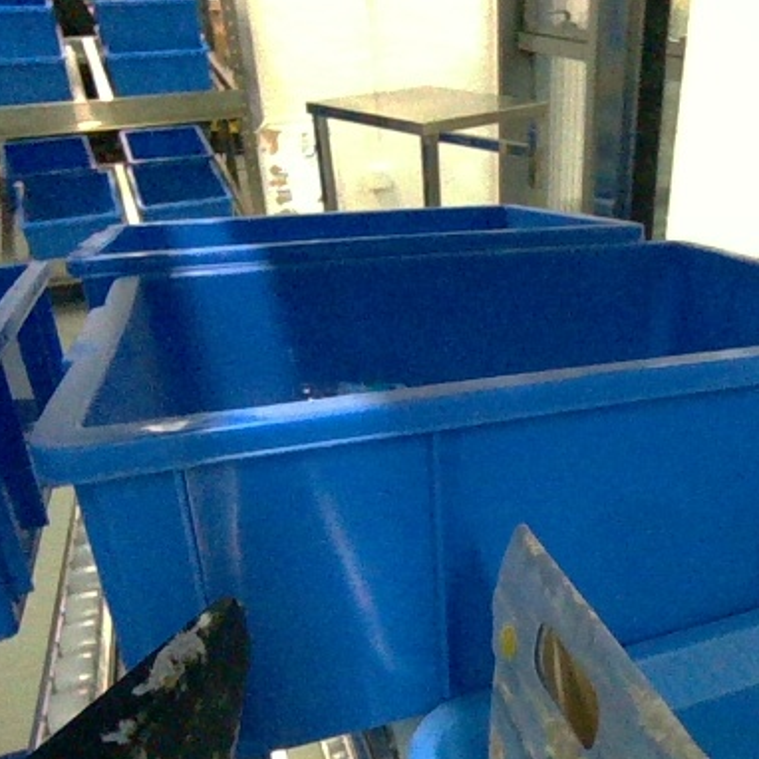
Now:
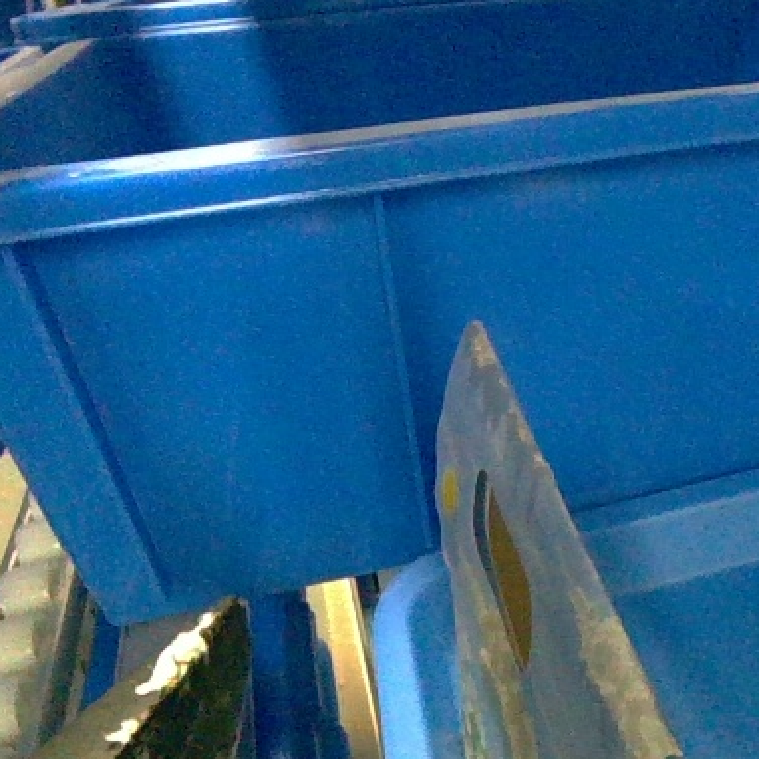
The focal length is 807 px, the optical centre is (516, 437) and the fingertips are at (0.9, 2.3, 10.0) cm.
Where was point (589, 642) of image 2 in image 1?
[645, 714]
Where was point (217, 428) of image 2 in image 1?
[298, 604]
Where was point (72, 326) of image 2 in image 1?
[206, 530]
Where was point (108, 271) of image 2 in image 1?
[237, 488]
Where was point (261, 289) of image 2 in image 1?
[346, 500]
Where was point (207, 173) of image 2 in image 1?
[321, 420]
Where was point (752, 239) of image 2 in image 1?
[687, 458]
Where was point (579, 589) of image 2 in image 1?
[634, 685]
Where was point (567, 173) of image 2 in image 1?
[565, 415]
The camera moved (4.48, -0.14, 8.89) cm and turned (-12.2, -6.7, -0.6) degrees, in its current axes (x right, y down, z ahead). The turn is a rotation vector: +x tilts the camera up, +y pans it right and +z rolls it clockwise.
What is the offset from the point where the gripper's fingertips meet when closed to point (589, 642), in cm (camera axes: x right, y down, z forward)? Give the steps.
Same point in image 1: (645, 714)
Lens distortion: small
With the camera's turn undone = (645, 714) rotated by (12.2, 6.7, 0.6) degrees = (734, 538)
Disparity in x = 734 − 589 = 145 px
Pixels from centre = 734 − 516 = 218 px
Depth = (focal length × move right − pixels from centre × move ahead) ÷ disparity = (807 × 4.48 − 218 × 8.89) ÷ 145 = (3615.36 − 1938.02) ÷ 145 = 1677.34 ÷ 145 = 11.6 cm
Right of the camera = (x − centre x) × depth ÷ focal length = (589 − 516) × 11.6 ÷ 807 = 1.0 cm
Down from the camera = (y − centre y) × depth ÷ focal length = (642 − 437) × 11.6 ÷ 807 = 2.9 cm
Offset = (right, down, depth) − fingertips = (1.0, 2.9, 11.6) − (0.9, 2.3, 10.0) = (0.1, 0.6, 1.6) cm
Would closing now pinch that exact spot? maybe
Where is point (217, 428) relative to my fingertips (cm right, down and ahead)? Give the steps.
Same point in image 1: (298, 604)
Lens distortion: small
With the camera's turn undone = (298, 604) rotated by (12.2, 6.7, 0.6) degrees = (399, 426)
Disparity in x = 399 − 217 = 182 px
Pixels from centre = 399 − 516 = -117 px
Depth = (focal length × move right − pixels from centre × move ahead) ÷ disparity = (807 × 4.48 − (-117) × 8.89) ÷ 182 = (3615.36 − (-1040.13)) ÷ 182 = 4655.49 ÷ 182 = 25.6 cm
Right of the camera = (x − centre x) × depth ÷ focal length = (217 − 516) × 25.6 ÷ 807 = -9.5 cm
Down from the camera = (y − centre y) × depth ÷ focal length = (428 − 437) × 25.6 ÷ 807 = -0.3 cm
Offset = (right, down, depth) − fingertips = (-9.5, -0.3, 25.6) − (0.9, 2.3, 10.0) = (-10.4, -2.6, 15.6) cm
Would closing now pinch that exact spot? no
